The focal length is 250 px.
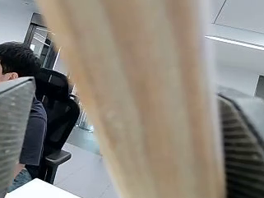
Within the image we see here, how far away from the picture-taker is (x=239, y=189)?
6.5cm

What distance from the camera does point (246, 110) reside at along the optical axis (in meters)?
0.07

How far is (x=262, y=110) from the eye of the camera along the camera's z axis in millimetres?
69

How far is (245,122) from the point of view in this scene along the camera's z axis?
6.5 cm

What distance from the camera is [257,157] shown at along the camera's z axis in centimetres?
5.9

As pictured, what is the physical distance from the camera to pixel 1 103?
0.07 m

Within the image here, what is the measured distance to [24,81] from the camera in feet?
0.30

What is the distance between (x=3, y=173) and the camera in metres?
0.07

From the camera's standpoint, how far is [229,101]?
7.1 centimetres
